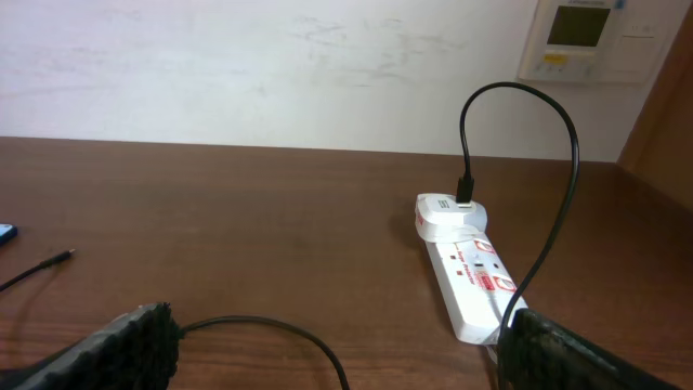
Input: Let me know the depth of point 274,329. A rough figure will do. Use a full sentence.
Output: In this image, the depth of point 274,329 is roughly 11 inches.
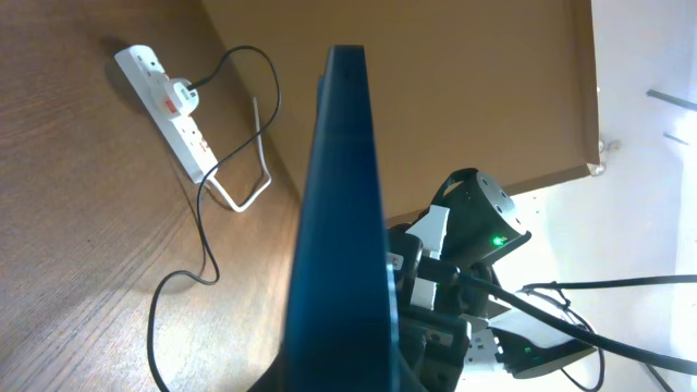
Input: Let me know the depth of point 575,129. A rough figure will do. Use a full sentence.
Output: In this image, the depth of point 575,129 is roughly 35 inches.
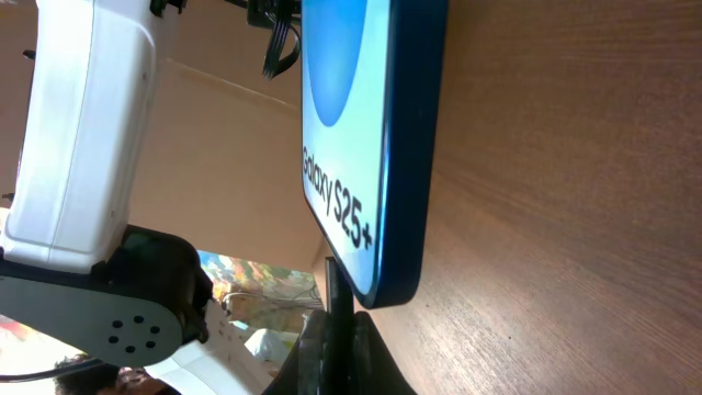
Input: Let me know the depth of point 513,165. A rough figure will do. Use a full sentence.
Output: In this image, the depth of point 513,165 is roughly 15 inches.
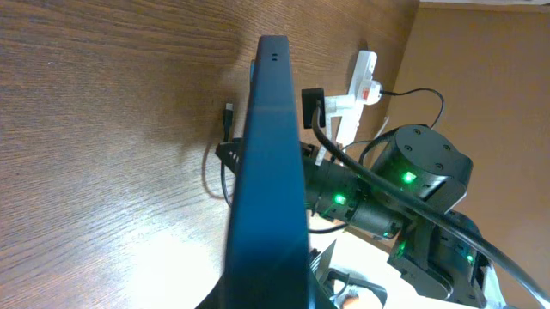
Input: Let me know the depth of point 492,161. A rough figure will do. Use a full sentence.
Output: In this image, the depth of point 492,161 is roughly 32 inches.
